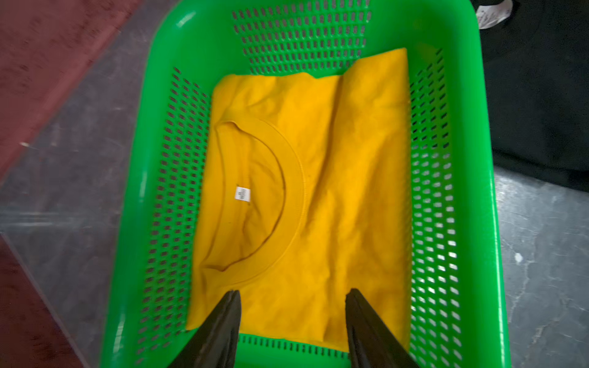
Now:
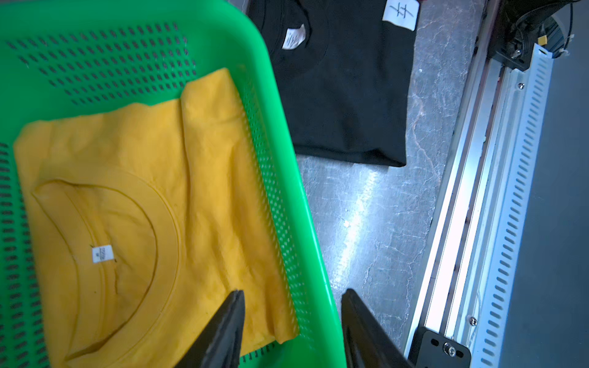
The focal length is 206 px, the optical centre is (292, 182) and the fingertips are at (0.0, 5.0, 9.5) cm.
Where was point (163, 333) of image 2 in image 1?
[267, 284]
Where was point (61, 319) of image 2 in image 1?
[204, 232]
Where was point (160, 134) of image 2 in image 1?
[315, 105]
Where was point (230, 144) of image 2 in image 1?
[385, 131]
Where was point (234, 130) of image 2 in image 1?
[395, 117]
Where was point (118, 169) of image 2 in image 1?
[274, 128]
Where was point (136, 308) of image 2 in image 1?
[254, 251]
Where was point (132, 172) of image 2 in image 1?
[283, 134]
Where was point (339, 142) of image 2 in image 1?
[537, 151]
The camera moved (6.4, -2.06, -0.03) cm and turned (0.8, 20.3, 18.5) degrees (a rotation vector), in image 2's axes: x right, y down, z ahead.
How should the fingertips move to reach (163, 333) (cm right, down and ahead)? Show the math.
In image 1: (267, 284)
Lens distortion: small
Without the rotation = (267, 284) rotated by (-0.8, -20.3, -18.5) degrees = (227, 311)
Parallax in x = 227 - 163 = 64 px
Pixels from centre = 227 - 292 = -65 px
Depth = (focal length · move right - pixels from centre · move ahead) / parallax = (206 · 6.4 - (-65) · (-0.03)) / 64 = (1318.4 - 1.95) / 64 = 1316.45 / 64 = 20.6 cm
Right of the camera ≈ -12.9 cm
Down from the camera ≈ 14.2 cm
Offset = (right, down, depth) - fingertips = (-12.9, 14.2, 20.6) - (0.0, 5.0, 9.5) = (-12.9, 9.2, 11.1) cm
Between the fingers? no
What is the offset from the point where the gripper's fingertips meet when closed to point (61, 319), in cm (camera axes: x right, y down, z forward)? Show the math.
In image 1: (204, 232)
Lens distortion: small
Without the rotation = (204, 232) rotated by (-0.8, -20.3, -18.5) degrees = (127, 293)
Parallax in x = 127 - 61 = 66 px
Pixels from centre = 127 - 292 = -165 px
Depth = (focal length · move right - pixels from centre · move ahead) / parallax = (206 · 6.4 - (-165) · (-0.03)) / 66 = (1318.4 - 4.95) / 66 = 1313.45 / 66 = 19.9 cm
Right of the camera ≈ -22.5 cm
Down from the camera ≈ 12.4 cm
Offset = (right, down, depth) - fingertips = (-22.5, 12.4, 19.9) - (0.0, 5.0, 9.5) = (-22.5, 7.4, 10.4) cm
Between the fingers? no
